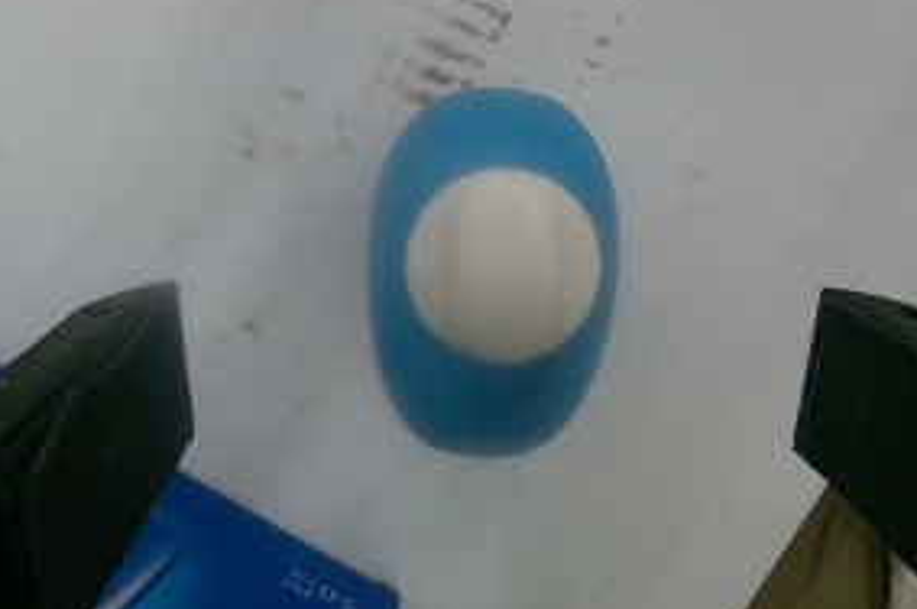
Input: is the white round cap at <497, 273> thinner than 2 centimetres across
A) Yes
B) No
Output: B) No
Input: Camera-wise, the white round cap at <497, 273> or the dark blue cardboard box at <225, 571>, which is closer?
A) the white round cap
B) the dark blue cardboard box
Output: A) the white round cap
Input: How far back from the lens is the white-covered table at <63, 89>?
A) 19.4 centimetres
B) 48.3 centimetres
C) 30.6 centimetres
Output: C) 30.6 centimetres
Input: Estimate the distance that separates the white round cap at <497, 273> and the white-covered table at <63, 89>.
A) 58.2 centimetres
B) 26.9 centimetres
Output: B) 26.9 centimetres
